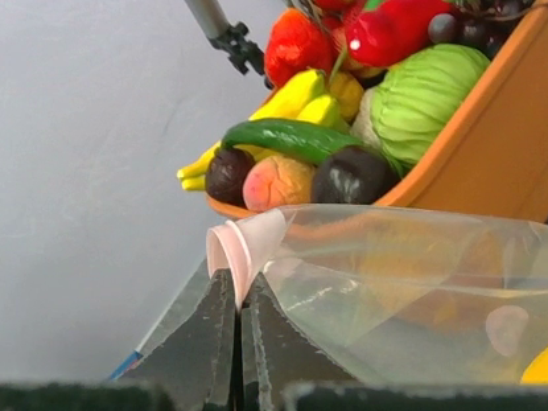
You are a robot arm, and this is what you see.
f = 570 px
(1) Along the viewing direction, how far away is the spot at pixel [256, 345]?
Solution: Close to 9.4 centimeters.
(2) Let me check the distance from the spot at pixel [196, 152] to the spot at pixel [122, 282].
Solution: I'd say 23.0 centimeters.
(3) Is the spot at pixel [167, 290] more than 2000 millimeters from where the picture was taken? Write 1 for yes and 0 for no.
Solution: 0
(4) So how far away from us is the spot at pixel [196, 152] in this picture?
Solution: Its depth is about 89.6 centimeters.
